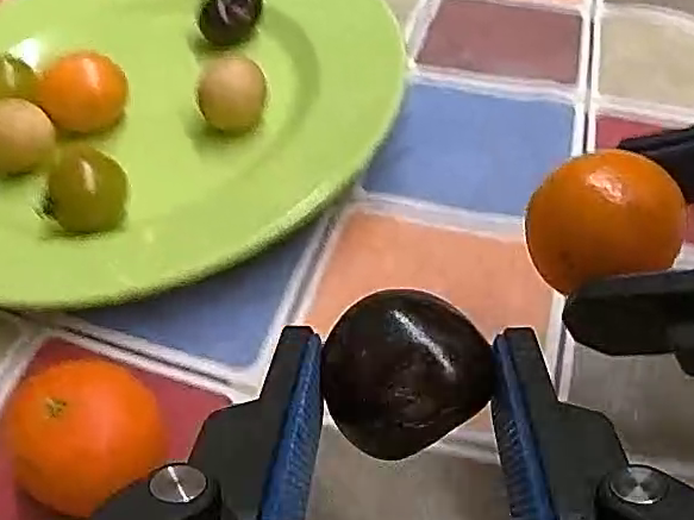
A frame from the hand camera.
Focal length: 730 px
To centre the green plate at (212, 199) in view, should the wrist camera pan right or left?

left

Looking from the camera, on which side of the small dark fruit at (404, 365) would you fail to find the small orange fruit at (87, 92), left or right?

right

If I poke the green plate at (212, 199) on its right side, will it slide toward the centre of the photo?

no

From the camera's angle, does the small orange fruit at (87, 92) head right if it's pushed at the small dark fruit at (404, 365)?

yes

